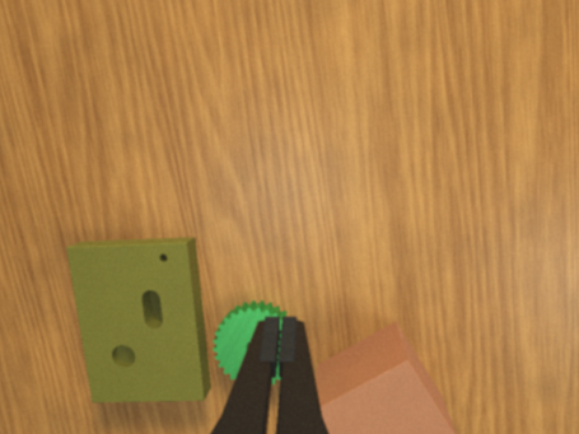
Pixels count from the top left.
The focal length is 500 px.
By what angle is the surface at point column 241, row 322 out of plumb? approx. 90 deg
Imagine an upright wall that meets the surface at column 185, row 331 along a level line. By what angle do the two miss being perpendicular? approx. 0 deg
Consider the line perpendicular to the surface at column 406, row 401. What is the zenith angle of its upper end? approx. 0 deg
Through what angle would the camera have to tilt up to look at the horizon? approx. 80 deg
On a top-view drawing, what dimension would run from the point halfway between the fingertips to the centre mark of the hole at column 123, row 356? approx. 5 in
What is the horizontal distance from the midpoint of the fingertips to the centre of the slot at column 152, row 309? approx. 4 in
